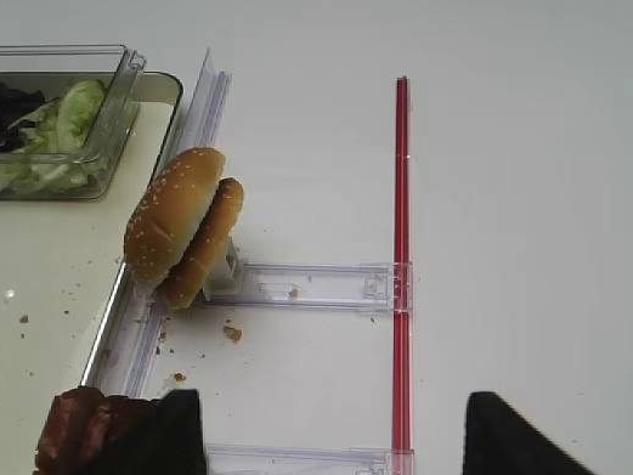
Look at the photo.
does the tool need to go right to center on the tray located at 33,267
no
How far is the tray located at 33,267 in front of your fingers, counting only the direction they point?
28.8 centimeters more.
